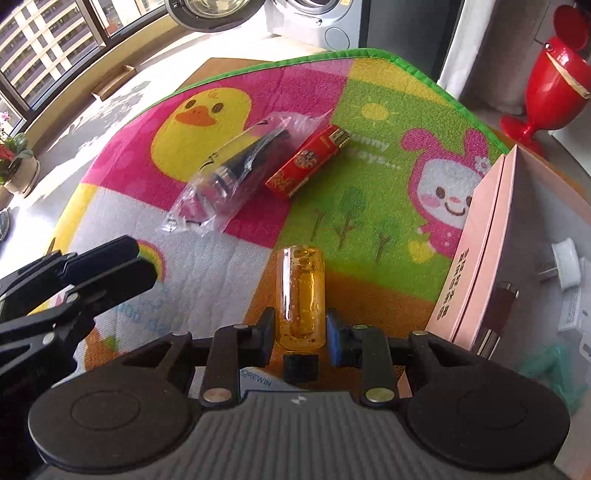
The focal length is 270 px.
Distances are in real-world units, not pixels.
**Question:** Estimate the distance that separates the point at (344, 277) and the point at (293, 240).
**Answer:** 1.7 inches

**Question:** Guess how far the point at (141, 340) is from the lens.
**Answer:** 6.6 inches

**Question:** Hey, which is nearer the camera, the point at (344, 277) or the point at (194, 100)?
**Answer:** the point at (344, 277)

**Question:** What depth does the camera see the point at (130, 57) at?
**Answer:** 48.0 inches

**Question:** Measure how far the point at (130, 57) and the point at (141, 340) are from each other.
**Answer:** 77.4 inches

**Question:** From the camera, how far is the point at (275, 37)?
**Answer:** 46.6 inches

